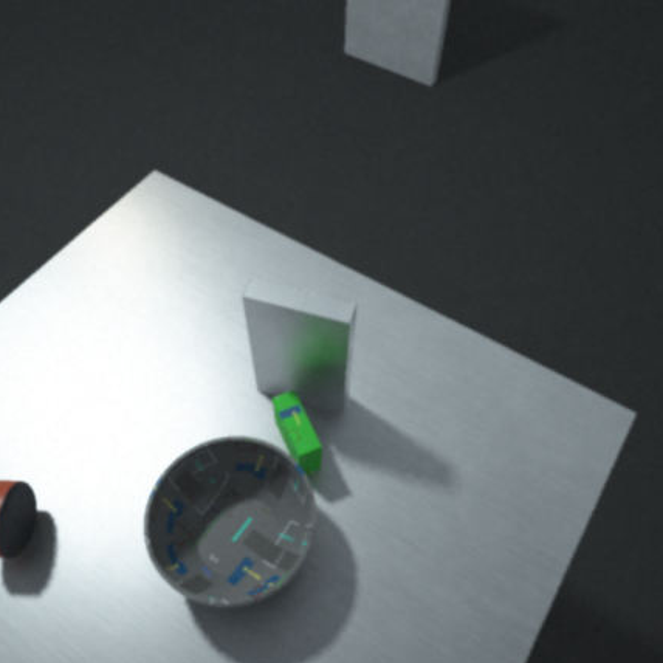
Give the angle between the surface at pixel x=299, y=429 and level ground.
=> 0 degrees
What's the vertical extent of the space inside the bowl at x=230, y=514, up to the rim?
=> 7cm
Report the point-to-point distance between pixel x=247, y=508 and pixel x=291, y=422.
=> 12cm
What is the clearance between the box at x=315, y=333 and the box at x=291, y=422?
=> 2cm
